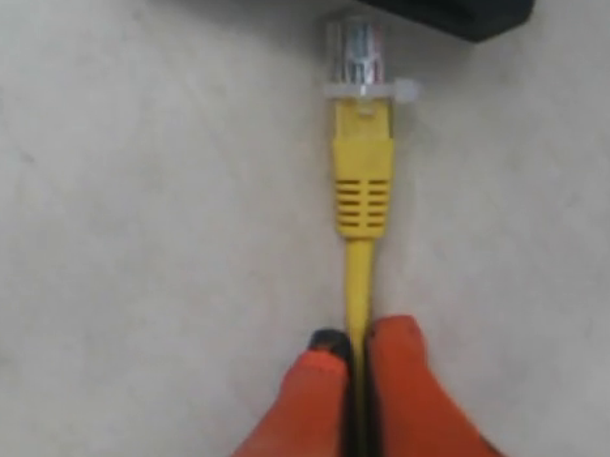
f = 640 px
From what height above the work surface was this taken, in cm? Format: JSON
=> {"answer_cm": 13.0}
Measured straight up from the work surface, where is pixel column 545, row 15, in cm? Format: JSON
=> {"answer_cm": 0.0}
